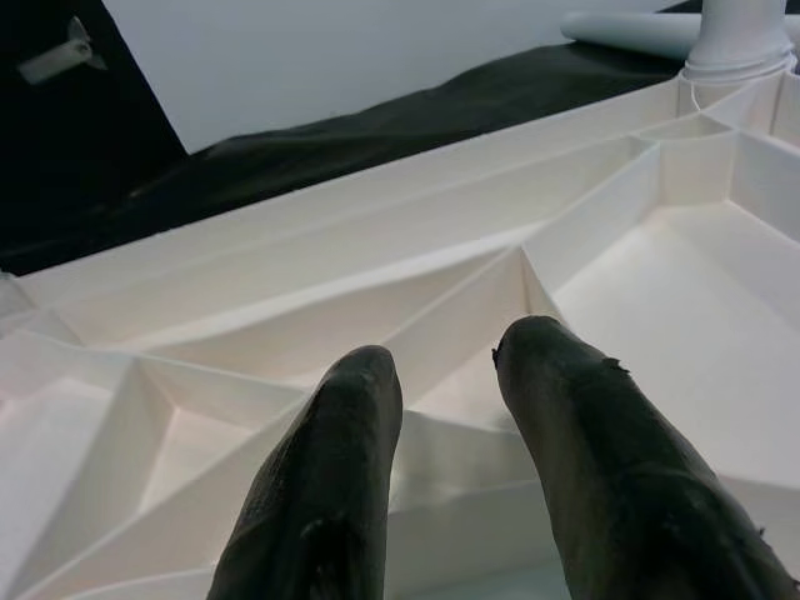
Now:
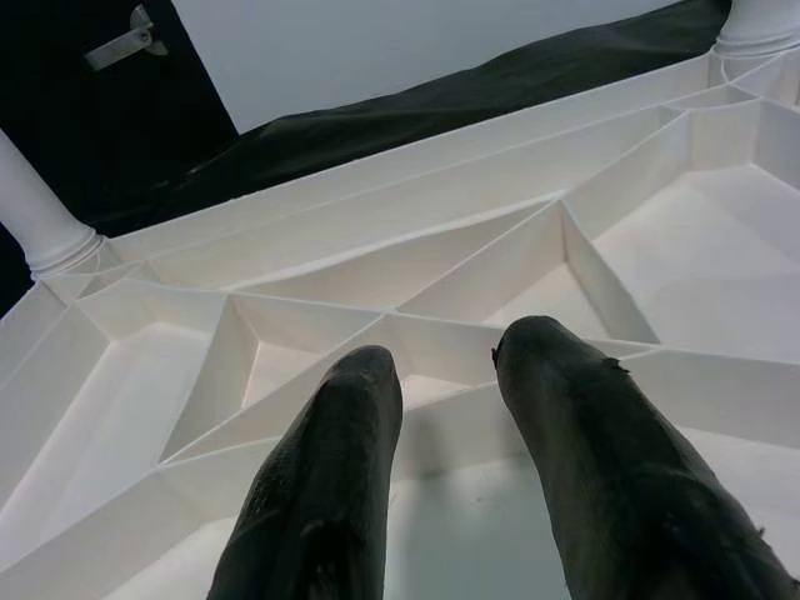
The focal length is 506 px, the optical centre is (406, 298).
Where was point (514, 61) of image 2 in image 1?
[475, 82]
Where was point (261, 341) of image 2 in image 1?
[179, 409]
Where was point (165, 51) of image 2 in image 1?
[104, 66]
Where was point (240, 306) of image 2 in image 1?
[148, 369]
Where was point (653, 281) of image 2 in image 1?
[627, 343]
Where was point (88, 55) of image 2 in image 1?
[22, 69]
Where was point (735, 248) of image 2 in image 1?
[718, 301]
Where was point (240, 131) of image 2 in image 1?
[189, 151]
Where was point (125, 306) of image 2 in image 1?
[24, 361]
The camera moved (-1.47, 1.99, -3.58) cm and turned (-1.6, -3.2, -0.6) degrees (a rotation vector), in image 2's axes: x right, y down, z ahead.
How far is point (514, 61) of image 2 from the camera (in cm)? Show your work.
Match in image 1: (475, 82)
Lens distortion: small
Without the rotation = (475, 82) rotated by (1.6, 3.2, 0.6) degrees = (507, 64)
Parallax in x = 507 - 514 = -7 px, too small to triangulate
Estimated depth ~ 57.1 cm
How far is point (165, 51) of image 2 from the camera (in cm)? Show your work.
Match in image 1: (104, 66)
Lens distortion: small
Without the rotation = (104, 66) rotated by (1.6, 3.2, 0.6) degrees = (140, 53)
Parallax in x = 140 - 165 = -25 px
Pixels from centre = 140 - 406 = -266 px
Depth = (focal length * move right - pixels from centre * move ahead) / parallax = (506 * (-1.47) - (-266) * (-3.58)) / (-25) = (-743.82 - 952.28) / (-25) = -1696.1 / (-25) = 67.8 cm
